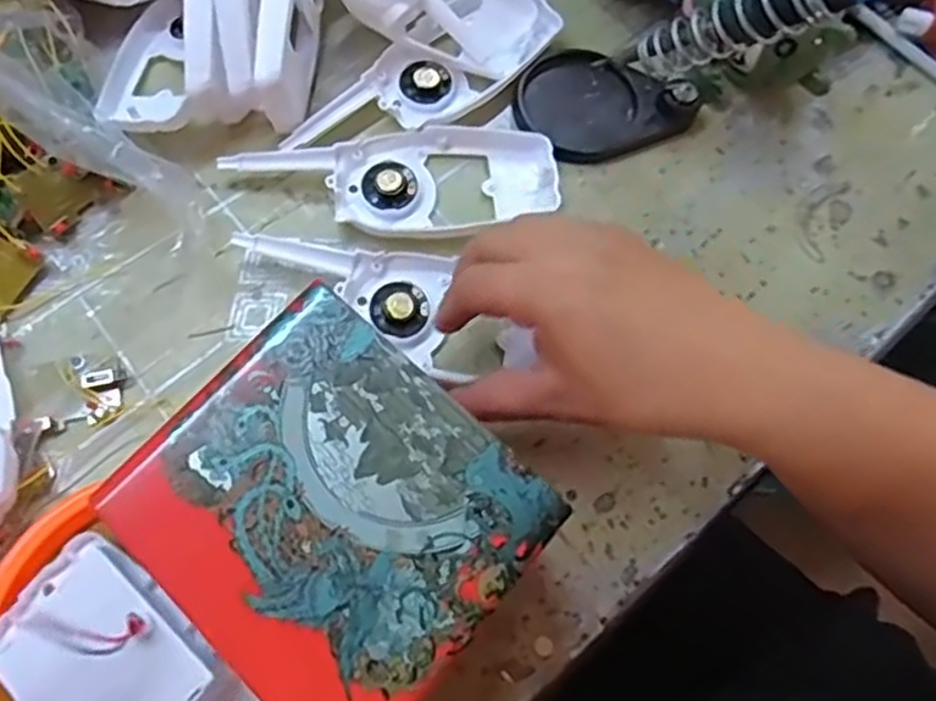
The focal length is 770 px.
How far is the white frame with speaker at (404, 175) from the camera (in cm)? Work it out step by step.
Edge pixels: (218, 160), (560, 205)
Physical span ≈ 17.4 cm
Span in pixels = sqrt((560 - 218)^2 + (205 - 160)^2) = 345 px
Distance = focal length * physical span / span in pixels = 770 * 17.4 / 345 = 38.8 cm
